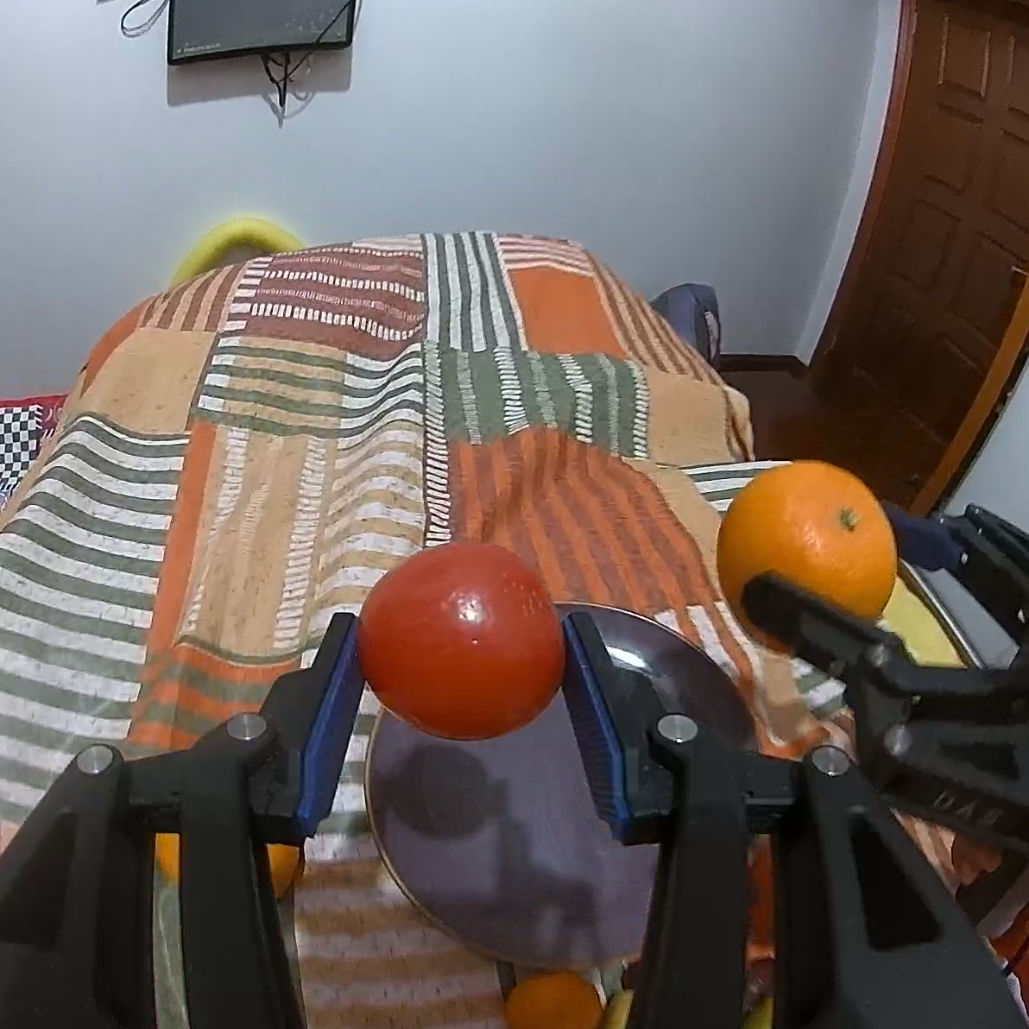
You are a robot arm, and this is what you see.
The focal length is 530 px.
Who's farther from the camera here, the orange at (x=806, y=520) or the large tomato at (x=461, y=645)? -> the orange
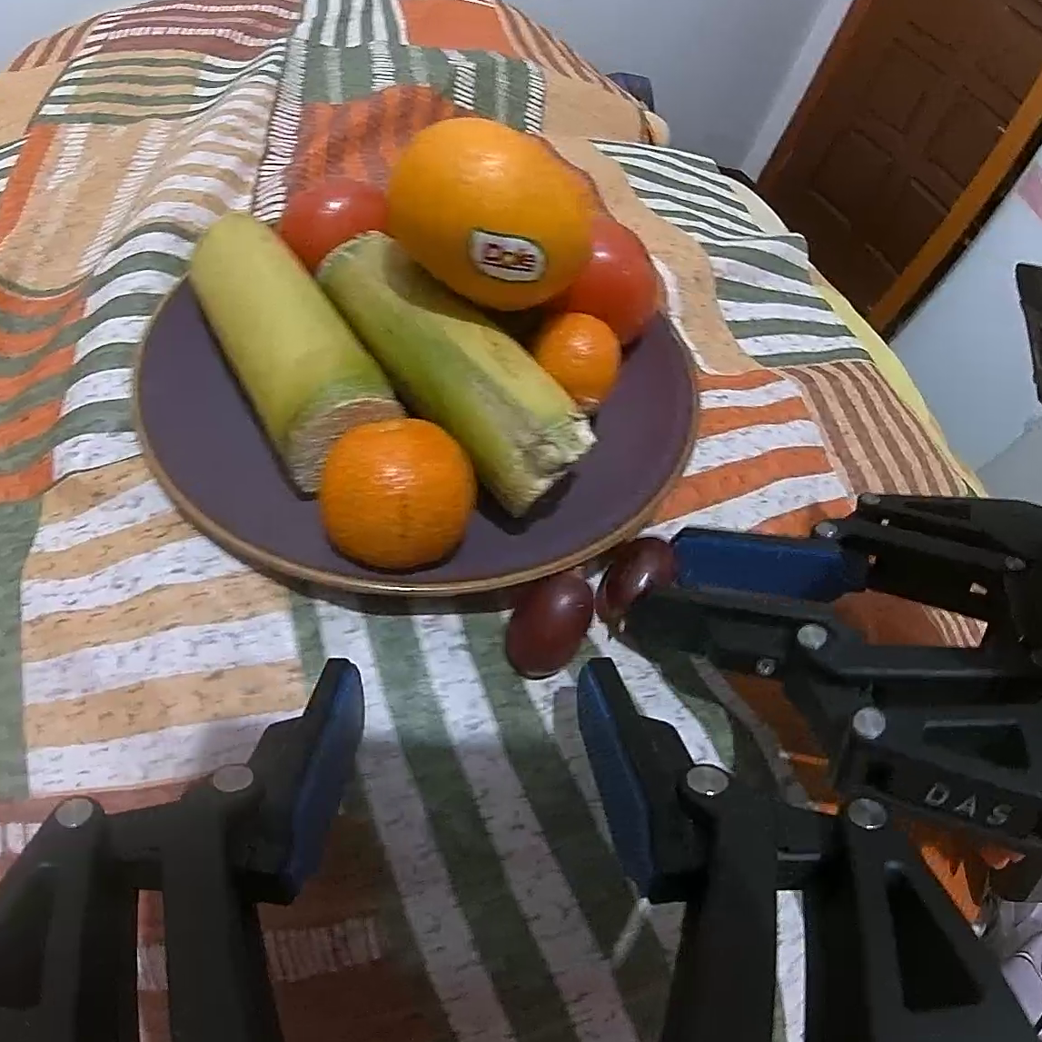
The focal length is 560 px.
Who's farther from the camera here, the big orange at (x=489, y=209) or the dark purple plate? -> the dark purple plate
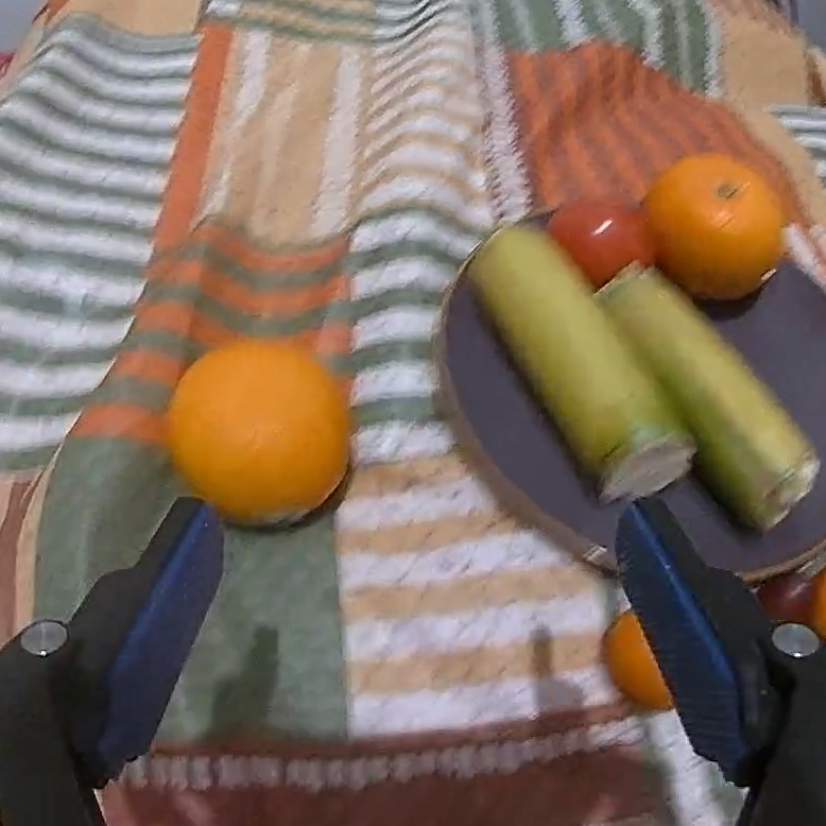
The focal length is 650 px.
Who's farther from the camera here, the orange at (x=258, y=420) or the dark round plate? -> the dark round plate
